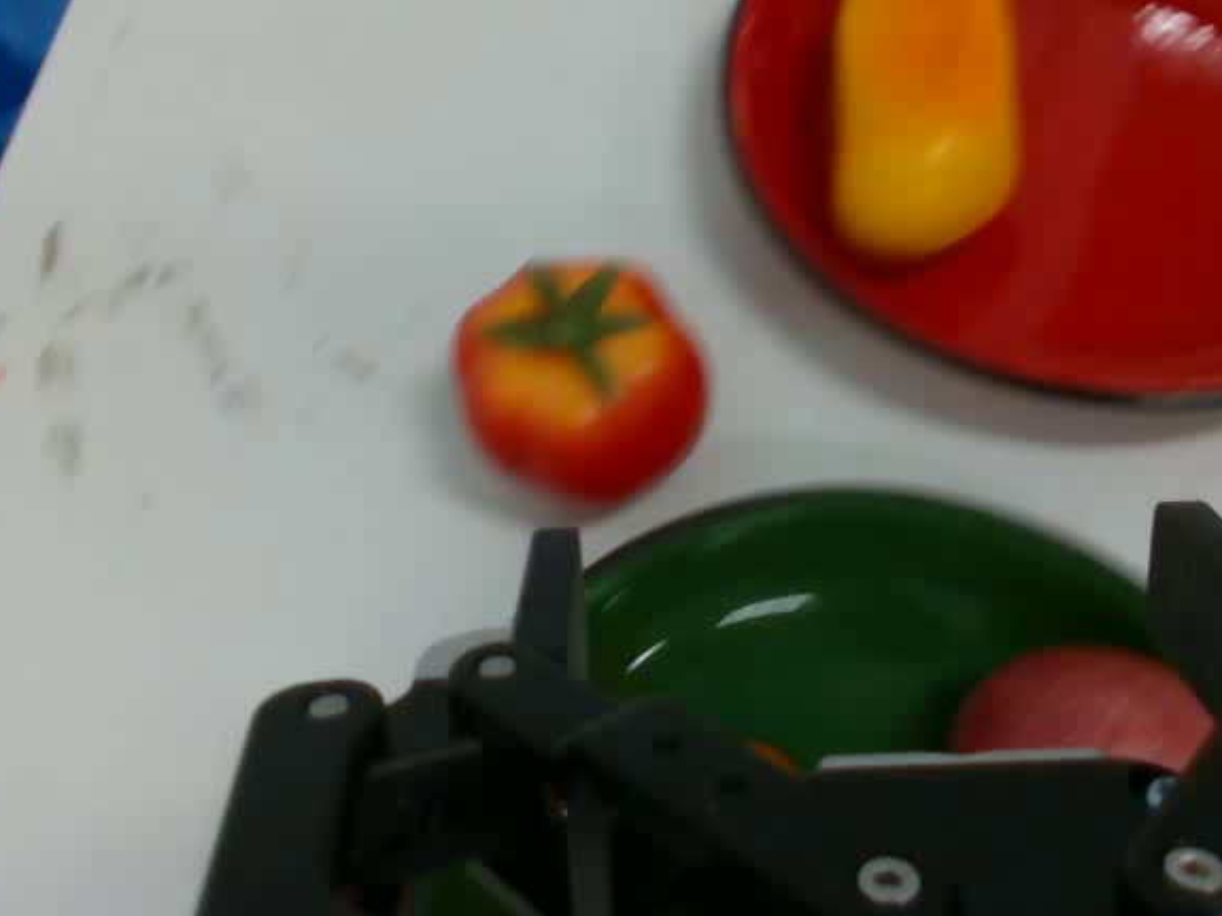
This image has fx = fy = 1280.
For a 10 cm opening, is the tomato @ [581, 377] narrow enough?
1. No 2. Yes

2

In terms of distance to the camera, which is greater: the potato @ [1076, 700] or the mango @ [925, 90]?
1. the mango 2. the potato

1

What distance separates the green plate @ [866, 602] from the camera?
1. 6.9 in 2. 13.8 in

2

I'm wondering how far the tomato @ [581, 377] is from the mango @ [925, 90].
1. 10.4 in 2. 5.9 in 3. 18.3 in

2

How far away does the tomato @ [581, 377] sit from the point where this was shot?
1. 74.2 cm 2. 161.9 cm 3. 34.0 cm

3

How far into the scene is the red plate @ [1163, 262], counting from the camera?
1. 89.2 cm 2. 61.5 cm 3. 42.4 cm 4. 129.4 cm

3

